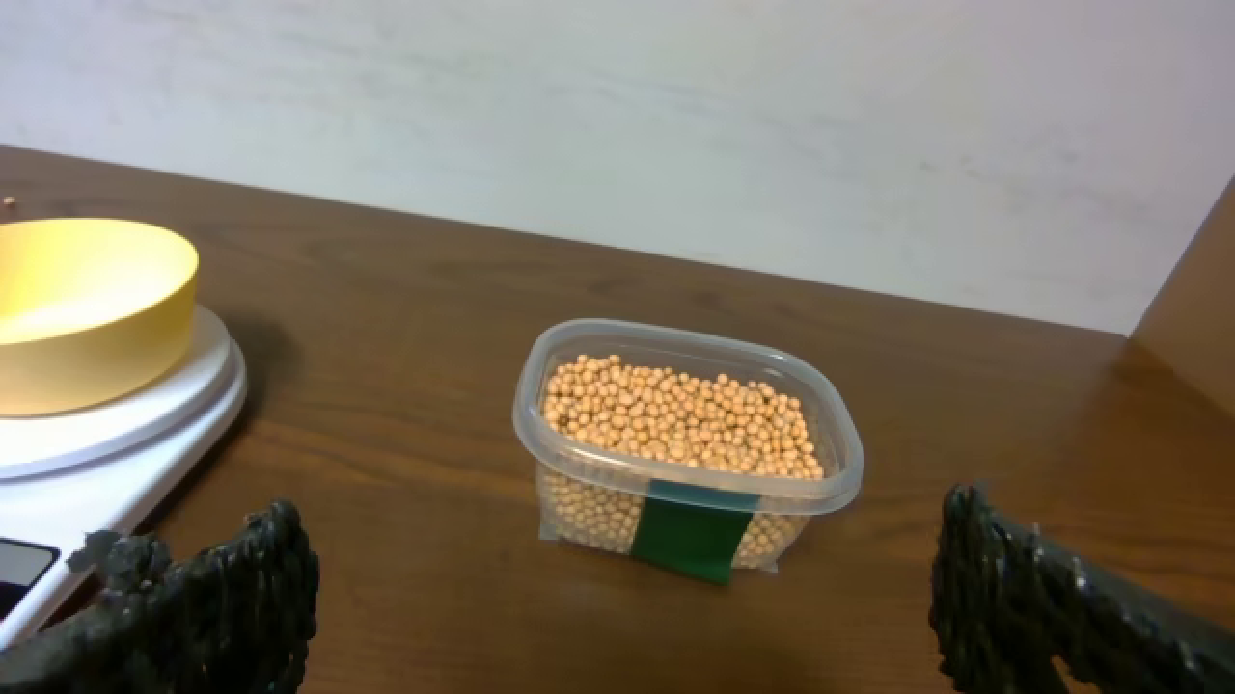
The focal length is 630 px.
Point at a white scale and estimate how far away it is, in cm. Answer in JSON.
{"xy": [97, 461], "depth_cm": 27.0}
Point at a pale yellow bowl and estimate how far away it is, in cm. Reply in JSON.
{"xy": [97, 272], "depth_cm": 31.7}
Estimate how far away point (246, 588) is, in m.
0.080
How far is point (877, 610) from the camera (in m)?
0.294
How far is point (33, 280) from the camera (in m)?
0.307
